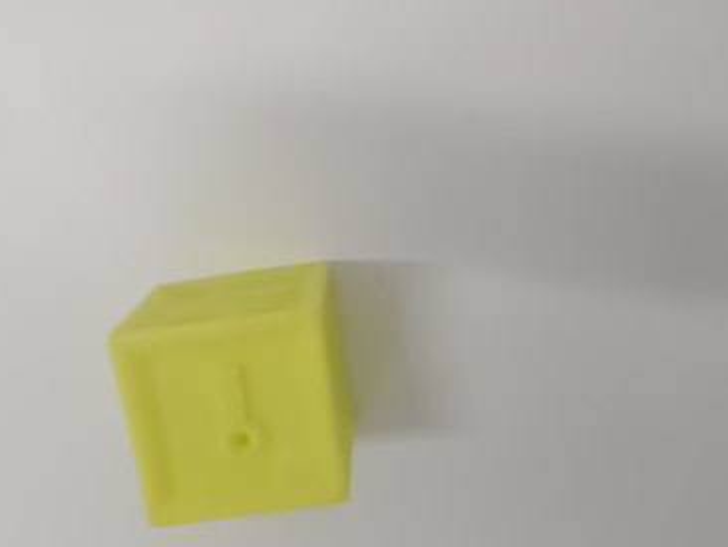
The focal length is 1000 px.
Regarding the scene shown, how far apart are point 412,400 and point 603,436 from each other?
0.060m

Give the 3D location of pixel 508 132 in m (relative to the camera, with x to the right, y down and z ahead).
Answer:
(0.041, -0.040, 0.291)

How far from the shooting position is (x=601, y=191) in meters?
0.294

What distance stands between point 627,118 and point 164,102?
0.431 ft

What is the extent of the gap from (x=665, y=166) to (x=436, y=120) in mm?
67

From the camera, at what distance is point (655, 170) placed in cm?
29.3

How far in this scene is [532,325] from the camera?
302 millimetres

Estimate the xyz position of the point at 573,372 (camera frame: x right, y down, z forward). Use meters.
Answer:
(0.064, 0.030, 0.306)

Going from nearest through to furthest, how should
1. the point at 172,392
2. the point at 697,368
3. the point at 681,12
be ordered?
the point at 172,392
the point at 681,12
the point at 697,368

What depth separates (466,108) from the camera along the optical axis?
28.9cm

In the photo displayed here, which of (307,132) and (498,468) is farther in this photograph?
(498,468)

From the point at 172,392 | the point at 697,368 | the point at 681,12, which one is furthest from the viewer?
the point at 697,368

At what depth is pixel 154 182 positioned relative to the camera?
0.294 meters

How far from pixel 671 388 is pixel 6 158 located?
0.683ft

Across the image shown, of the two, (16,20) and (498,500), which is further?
(498,500)

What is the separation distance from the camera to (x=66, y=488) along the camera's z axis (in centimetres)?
31.4

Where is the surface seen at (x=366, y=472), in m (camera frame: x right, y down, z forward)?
(0.001, 0.062, 0.313)

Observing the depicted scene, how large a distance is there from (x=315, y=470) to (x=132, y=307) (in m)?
0.082

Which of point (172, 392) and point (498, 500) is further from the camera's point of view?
point (498, 500)

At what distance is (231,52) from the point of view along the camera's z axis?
0.286m

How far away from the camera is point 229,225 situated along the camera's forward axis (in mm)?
296

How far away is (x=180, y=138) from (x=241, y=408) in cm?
8.4

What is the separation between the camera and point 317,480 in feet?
0.851
